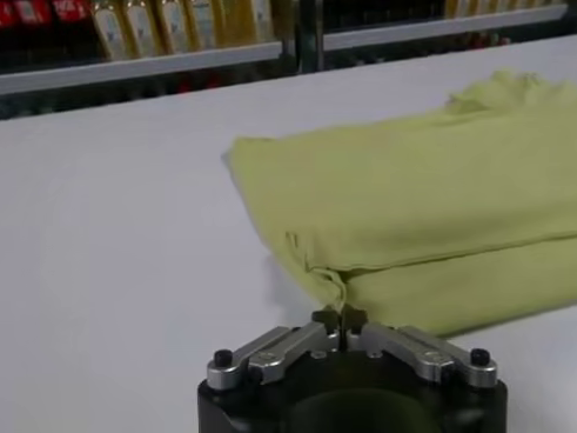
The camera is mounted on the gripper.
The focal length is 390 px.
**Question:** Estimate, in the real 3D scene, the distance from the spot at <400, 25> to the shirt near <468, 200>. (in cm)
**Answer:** 98 centimeters.

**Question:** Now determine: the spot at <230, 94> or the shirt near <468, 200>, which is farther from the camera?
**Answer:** The spot at <230, 94>.

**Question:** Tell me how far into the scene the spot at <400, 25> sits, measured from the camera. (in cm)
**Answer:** 110 centimeters.

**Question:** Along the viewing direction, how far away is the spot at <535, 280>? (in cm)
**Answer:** 24 centimeters.

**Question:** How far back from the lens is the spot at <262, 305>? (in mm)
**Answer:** 246 millimeters.

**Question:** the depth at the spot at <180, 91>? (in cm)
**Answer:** 111 centimeters.

